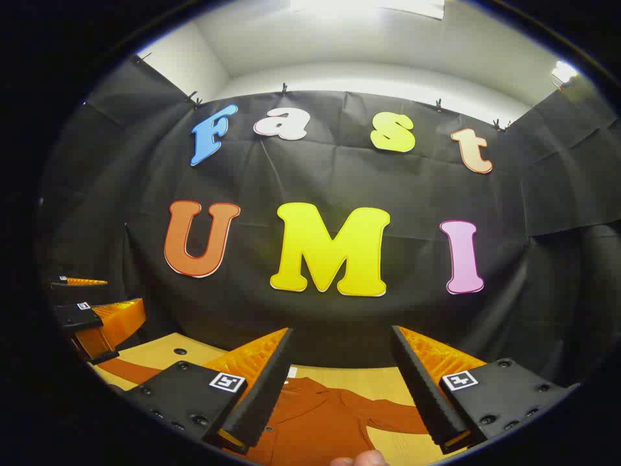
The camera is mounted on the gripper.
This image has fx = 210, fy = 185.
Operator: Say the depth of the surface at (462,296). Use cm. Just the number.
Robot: 55.8
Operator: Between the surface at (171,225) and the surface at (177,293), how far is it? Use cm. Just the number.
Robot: 28.7
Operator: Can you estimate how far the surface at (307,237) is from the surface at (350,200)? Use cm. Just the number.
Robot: 19.8
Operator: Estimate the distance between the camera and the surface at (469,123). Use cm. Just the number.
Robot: 71.6
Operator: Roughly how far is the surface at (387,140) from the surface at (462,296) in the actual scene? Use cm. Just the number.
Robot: 76.4
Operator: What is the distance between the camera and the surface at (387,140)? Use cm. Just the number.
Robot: 74.5
